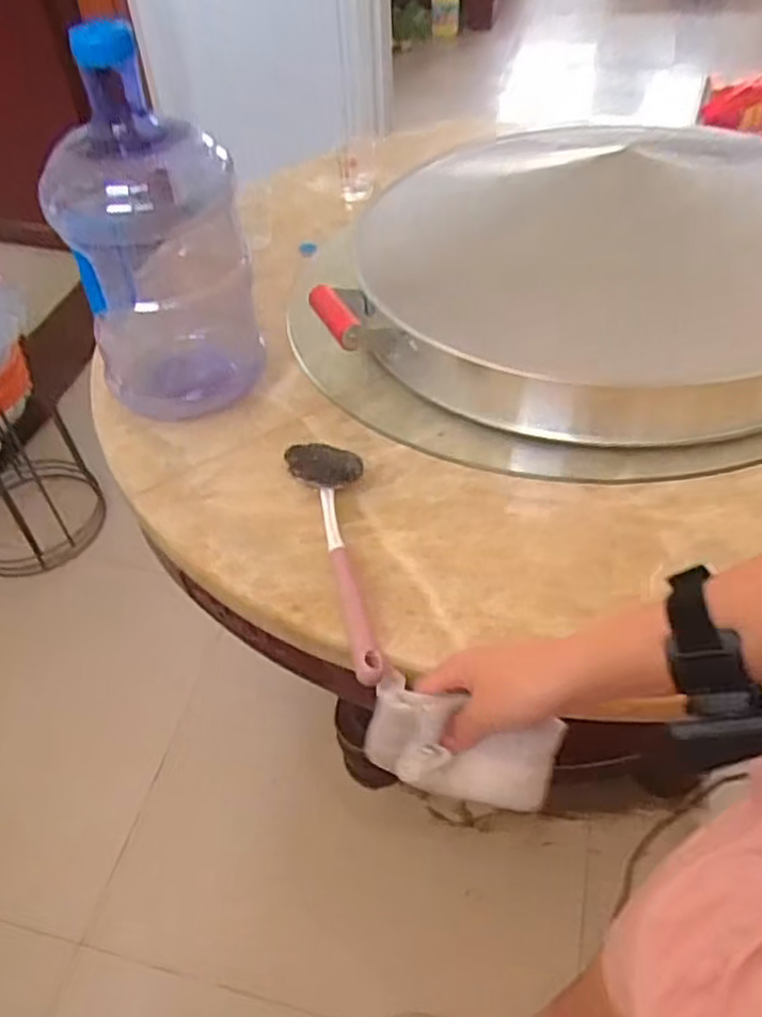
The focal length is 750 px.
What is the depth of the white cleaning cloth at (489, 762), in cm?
50.5
